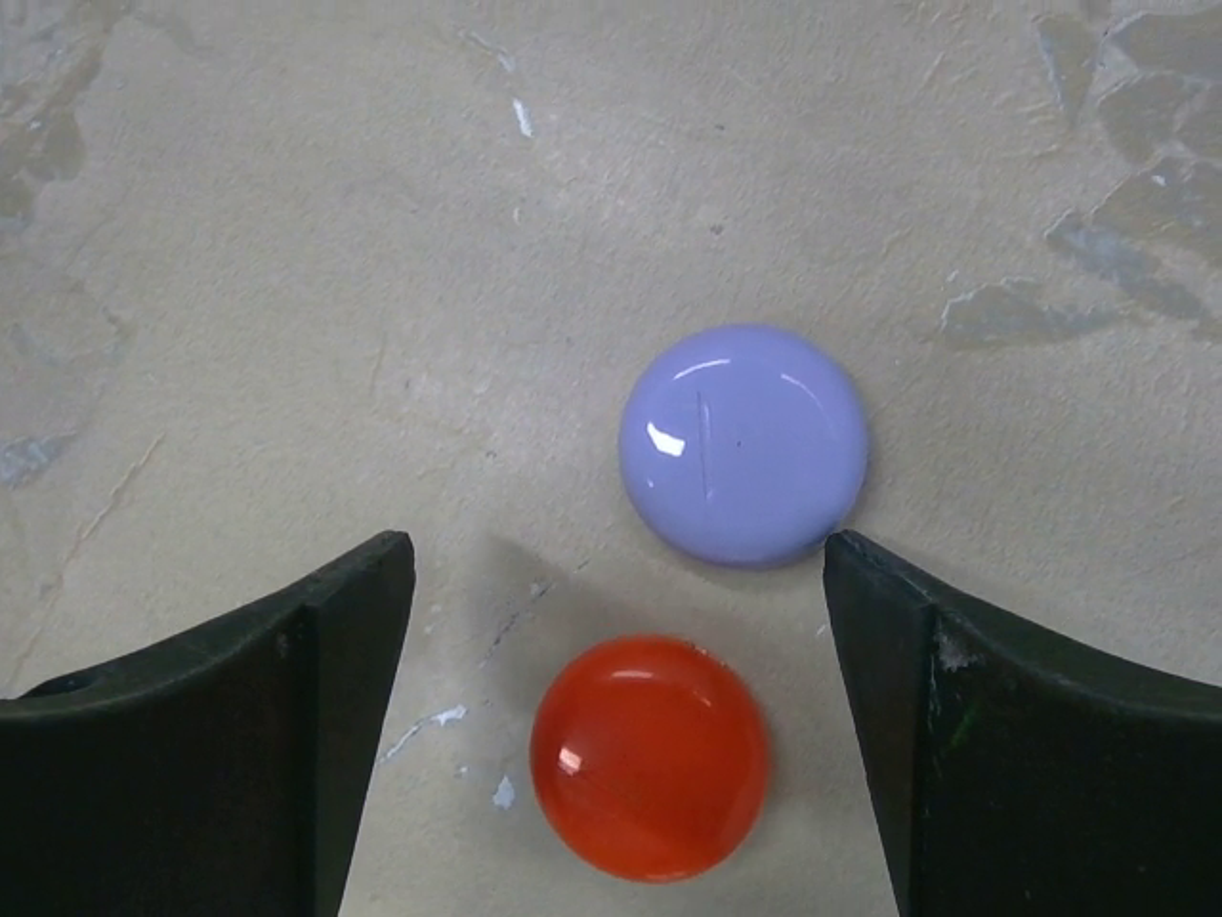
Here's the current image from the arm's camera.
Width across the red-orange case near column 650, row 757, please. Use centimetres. Around 4.8 cm, I'd say.
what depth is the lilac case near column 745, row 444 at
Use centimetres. I'd estimate 14.8 cm.
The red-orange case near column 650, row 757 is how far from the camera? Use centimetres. Depth: 14.7 cm.
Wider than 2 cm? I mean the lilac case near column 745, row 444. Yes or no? yes
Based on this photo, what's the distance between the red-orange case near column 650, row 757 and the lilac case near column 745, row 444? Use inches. Straight line: 2.5 in.
